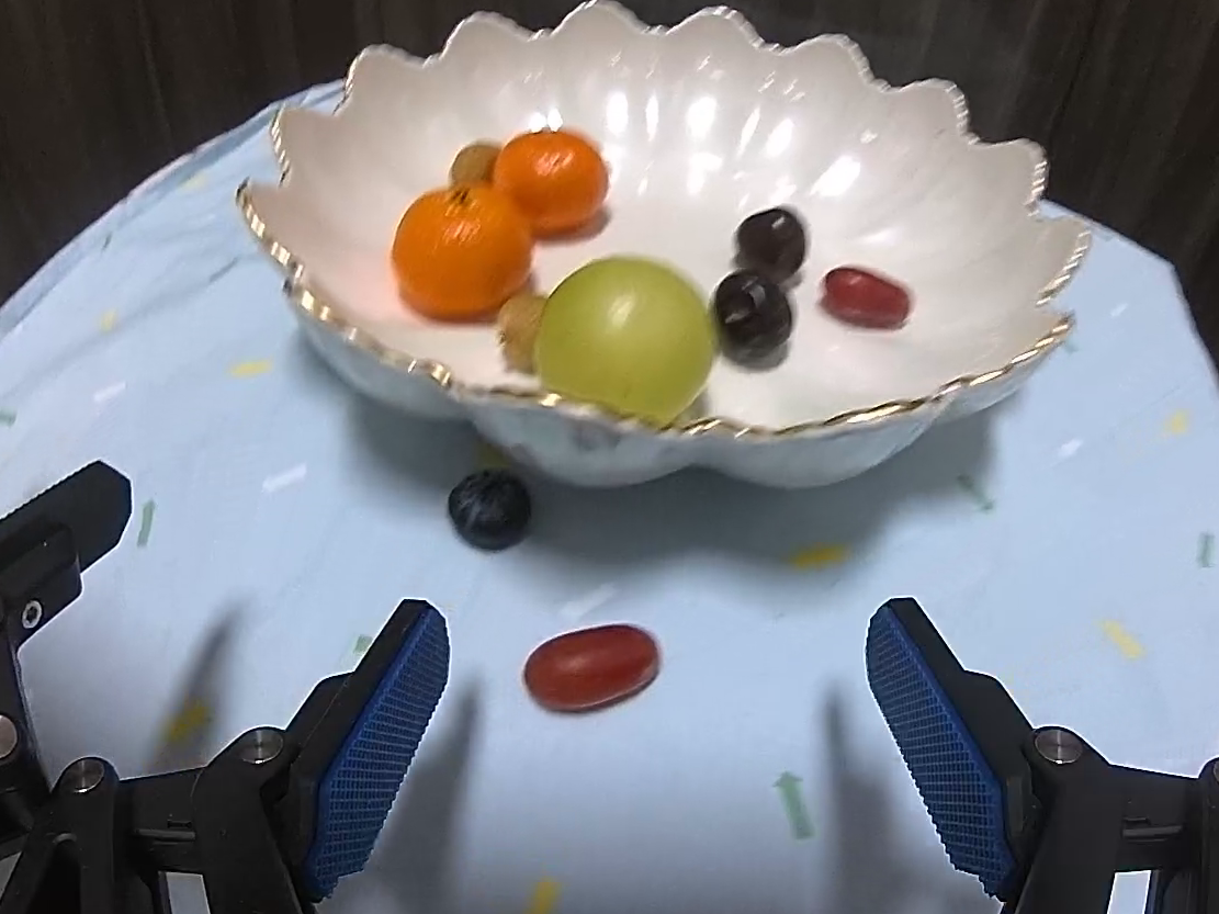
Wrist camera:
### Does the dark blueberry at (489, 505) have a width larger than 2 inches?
no

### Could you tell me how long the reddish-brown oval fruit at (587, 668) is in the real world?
Measured end to end, the reddish-brown oval fruit at (587, 668) is approximately 1.2 inches.

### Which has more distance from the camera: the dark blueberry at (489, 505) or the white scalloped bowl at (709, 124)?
Of the white scalloped bowl at (709, 124) and the dark blueberry at (489, 505), the one with the larger depth is the white scalloped bowl.

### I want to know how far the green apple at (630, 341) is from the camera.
From where the picture was taken, the green apple at (630, 341) is about 6.4 inches away.

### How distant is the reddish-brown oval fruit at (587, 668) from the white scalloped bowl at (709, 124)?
The distance from the white scalloped bowl at (709, 124) to the reddish-brown oval fruit at (587, 668) is 10.3 inches.

